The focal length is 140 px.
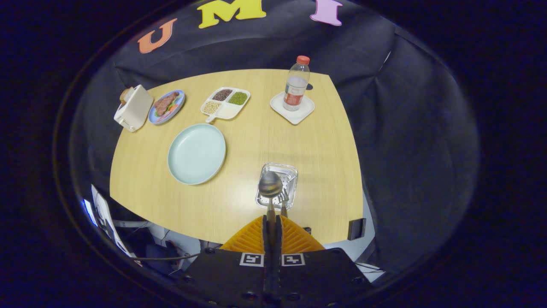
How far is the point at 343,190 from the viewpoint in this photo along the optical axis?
368 mm

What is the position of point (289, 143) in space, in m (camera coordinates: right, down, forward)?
(0.038, -0.050, 0.415)

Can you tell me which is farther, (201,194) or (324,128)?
(324,128)

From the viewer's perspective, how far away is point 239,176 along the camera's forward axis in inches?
14.22

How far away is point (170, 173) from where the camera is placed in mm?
343

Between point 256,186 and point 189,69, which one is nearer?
point 256,186

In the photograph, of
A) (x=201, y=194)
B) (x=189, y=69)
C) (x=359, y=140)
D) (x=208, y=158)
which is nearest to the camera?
(x=201, y=194)

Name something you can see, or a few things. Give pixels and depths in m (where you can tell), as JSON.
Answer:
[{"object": "empty plate", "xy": [196, 153], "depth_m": 0.373}, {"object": "wire cutlery holder", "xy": [289, 180]}]

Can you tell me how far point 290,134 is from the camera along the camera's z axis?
0.43 meters

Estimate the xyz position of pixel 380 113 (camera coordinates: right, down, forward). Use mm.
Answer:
(637, -310, 623)

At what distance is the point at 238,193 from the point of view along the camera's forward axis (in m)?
0.34

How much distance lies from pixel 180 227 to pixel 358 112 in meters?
1.20

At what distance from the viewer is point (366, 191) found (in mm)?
907

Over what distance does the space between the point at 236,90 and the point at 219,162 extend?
1.110 ft

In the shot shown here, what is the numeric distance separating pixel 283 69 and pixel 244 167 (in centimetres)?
69.8

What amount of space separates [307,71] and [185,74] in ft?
2.55

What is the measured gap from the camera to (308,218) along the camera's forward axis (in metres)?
0.33

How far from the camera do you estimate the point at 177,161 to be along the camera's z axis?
1.165 feet
